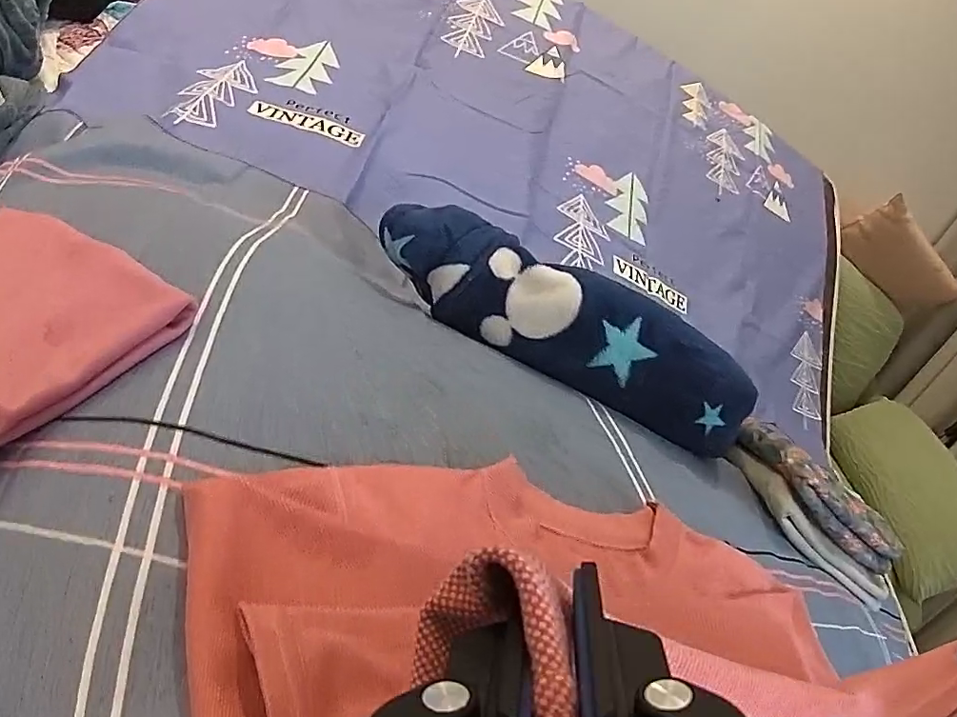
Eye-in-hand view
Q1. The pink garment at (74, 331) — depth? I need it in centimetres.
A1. 22.5 centimetres

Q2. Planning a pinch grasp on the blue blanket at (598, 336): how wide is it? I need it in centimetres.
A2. 9.6 centimetres

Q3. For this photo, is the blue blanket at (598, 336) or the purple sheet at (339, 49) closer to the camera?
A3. the blue blanket

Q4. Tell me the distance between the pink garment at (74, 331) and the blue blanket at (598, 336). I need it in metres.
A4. 0.382 metres

